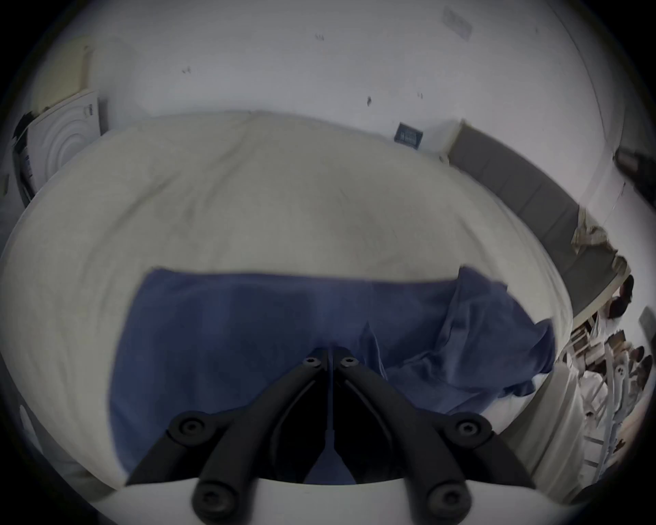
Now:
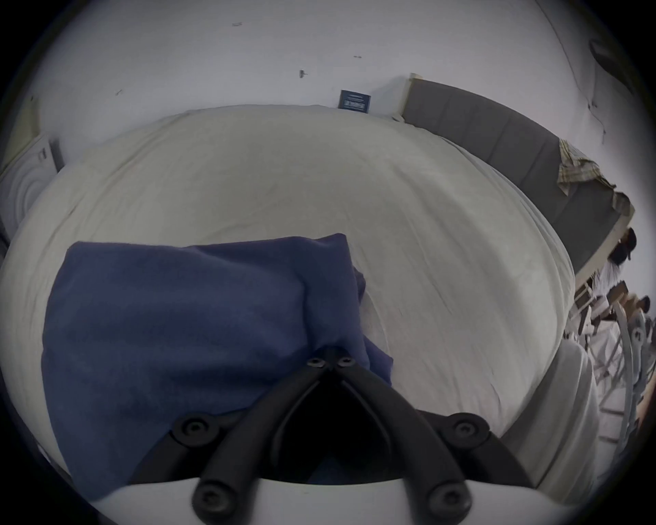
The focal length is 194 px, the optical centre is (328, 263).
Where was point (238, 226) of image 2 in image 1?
[398, 259]
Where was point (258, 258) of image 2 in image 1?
[431, 288]
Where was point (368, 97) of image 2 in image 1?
[421, 134]
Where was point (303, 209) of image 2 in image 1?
[429, 254]
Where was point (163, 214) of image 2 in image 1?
[329, 232]
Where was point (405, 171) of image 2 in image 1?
[469, 226]
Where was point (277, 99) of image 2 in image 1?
[341, 119]
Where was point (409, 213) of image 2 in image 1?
[477, 264]
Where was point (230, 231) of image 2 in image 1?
[396, 263]
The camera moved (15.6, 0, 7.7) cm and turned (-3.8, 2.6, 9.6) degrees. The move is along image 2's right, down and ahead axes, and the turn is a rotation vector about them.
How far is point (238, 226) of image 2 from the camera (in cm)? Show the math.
Same point in image 1: (398, 259)
Lens distortion: too large to triangulate
Estimated depth ~ 16.1 cm
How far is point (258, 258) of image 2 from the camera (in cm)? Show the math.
Same point in image 1: (431, 288)
Lens distortion: too large to triangulate
Estimated depth ~ 12.7 cm
